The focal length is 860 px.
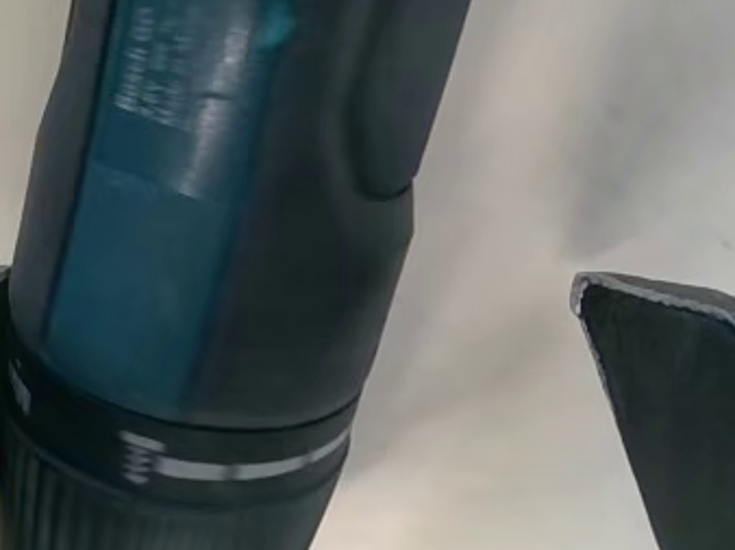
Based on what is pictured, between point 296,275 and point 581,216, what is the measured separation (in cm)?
4.8

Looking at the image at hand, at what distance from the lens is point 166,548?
80mm

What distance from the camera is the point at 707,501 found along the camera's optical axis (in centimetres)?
8.4

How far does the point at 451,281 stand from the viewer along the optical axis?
0.110 metres

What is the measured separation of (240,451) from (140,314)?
16mm

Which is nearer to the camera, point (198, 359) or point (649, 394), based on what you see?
point (198, 359)

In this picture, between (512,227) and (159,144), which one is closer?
(159,144)

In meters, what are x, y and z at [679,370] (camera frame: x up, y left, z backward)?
(-0.009, -0.029, -0.087)

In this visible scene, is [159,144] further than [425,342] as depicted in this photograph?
No

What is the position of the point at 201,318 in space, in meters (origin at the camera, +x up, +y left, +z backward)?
(-0.004, 0.014, -0.070)

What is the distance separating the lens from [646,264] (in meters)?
0.111

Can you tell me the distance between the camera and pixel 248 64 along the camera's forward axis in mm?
63

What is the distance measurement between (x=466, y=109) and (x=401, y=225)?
0.088 ft

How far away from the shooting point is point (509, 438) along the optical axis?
11.5 cm

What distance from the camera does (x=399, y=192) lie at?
0.077m

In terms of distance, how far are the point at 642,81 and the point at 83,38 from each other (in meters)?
0.064

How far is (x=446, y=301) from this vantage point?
110 mm

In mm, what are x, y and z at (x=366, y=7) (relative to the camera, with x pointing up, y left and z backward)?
(20, 0, -64)

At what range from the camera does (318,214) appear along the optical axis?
0.230ft

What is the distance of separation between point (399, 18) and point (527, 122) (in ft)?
0.130

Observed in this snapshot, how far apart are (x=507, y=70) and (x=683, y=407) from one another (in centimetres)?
4.0
